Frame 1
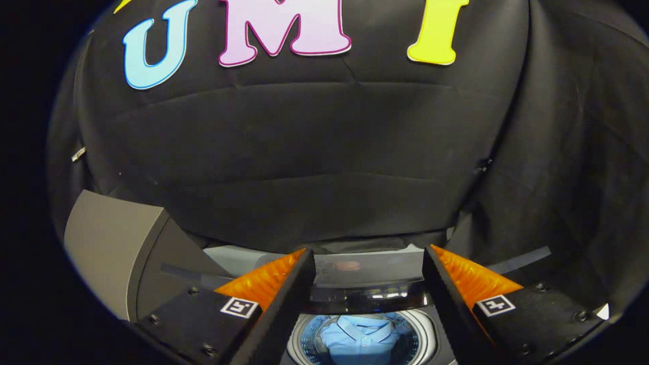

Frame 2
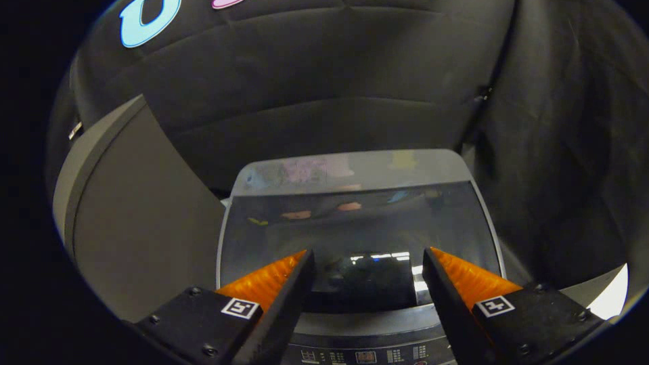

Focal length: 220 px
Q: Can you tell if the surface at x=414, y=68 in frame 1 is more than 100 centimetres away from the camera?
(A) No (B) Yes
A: A
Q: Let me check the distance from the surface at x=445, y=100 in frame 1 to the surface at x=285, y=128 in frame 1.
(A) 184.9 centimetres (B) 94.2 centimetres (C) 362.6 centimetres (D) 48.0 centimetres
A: D
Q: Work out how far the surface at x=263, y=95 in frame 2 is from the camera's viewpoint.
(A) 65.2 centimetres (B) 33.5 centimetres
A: A
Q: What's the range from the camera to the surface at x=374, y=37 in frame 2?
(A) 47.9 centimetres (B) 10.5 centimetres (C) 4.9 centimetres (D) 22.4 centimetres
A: A
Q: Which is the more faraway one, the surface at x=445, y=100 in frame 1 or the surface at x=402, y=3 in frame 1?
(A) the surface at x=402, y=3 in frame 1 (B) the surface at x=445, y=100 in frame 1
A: B
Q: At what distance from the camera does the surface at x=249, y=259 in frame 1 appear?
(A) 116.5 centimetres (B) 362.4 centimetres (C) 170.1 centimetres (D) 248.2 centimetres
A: A
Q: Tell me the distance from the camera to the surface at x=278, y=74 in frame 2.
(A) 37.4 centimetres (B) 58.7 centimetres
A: B
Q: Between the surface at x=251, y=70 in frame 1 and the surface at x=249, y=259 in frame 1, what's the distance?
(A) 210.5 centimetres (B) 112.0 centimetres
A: B
